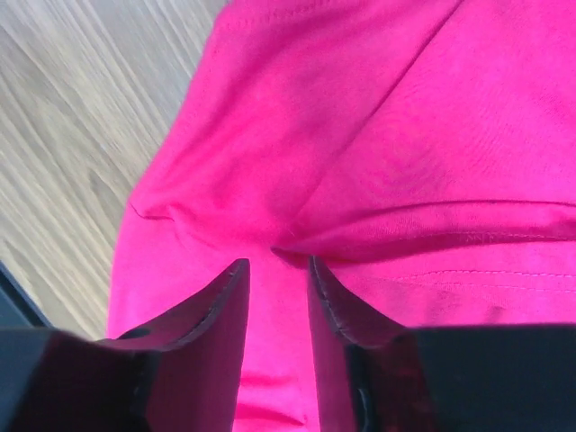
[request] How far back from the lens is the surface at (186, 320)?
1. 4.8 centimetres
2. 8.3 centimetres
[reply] 2
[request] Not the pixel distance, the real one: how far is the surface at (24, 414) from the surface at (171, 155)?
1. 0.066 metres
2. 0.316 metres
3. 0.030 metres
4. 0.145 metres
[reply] 4
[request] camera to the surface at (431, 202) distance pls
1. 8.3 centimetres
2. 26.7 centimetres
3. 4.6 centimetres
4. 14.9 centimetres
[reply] 4
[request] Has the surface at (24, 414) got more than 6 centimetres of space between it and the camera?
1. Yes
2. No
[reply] 2
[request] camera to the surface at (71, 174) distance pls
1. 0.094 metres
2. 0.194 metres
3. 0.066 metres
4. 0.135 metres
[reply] 2
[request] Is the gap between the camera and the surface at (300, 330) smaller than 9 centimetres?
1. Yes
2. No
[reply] 2
